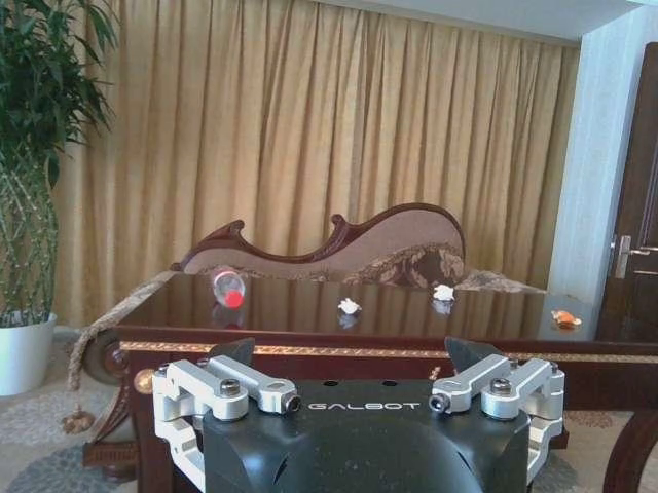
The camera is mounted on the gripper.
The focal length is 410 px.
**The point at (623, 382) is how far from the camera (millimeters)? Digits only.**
843

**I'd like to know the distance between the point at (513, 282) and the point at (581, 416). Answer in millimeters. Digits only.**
911

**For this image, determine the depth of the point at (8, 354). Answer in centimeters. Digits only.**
187.8

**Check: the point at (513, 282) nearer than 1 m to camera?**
No.

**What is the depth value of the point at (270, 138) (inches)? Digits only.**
107.7

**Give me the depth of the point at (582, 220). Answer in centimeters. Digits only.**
250.3

